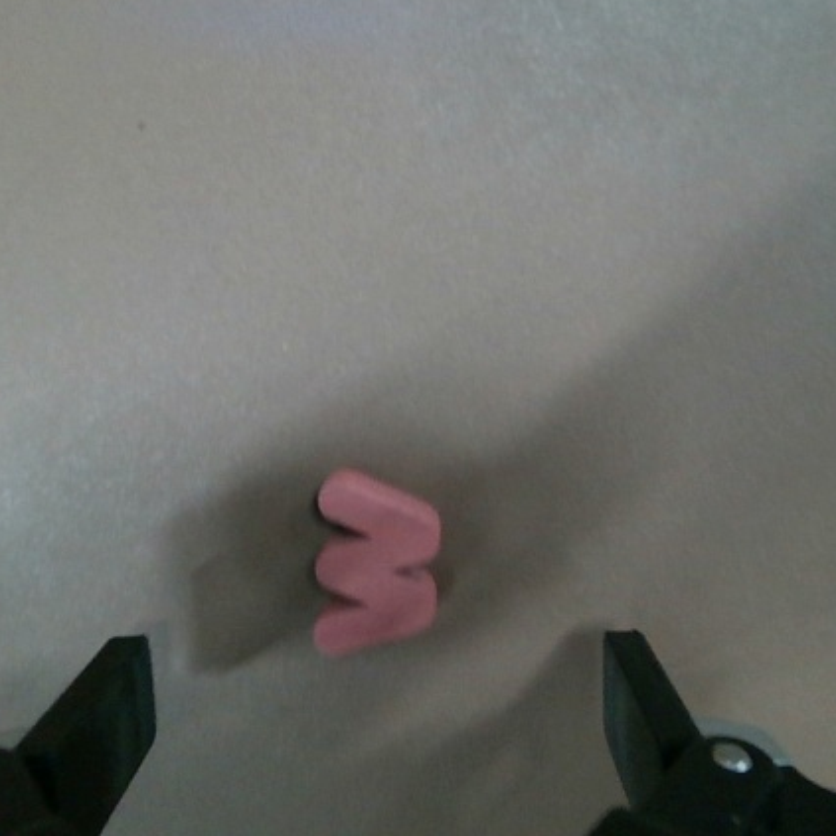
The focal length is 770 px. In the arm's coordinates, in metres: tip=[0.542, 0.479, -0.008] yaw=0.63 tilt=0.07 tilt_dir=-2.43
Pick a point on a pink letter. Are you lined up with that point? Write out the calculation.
Pink letter: at (378, 562)
Spot straight below the gripper: (378, 643)
Offset right in the image ≈ 0.002 m
Offset up in the image ≈ 0.023 m
Image right, in the arm's axes = (cos(yaw), sin(yaw)) = (cos(0.63), sin(0.63)) = (0.808, 0.589)
Image up, in the arm's axes = (-sin(yaw), cos(yaw)) = (-0.589, 0.808)
Move = offset right × image right + offset up × image up = 0.002 × (0.808, 0.589) + 0.023 × (-0.589, 0.808) = (-0.012, 0.020) m
Target = tip + move = (0.542, 0.479) + (-0.012, 0.020) = (0.530, 0.499) m
Distance to move = √((-0.012)² + 0.020²) = 0.023 m
Lined up (within 0.02 m)? 0.023 ≥ 0.02, so no
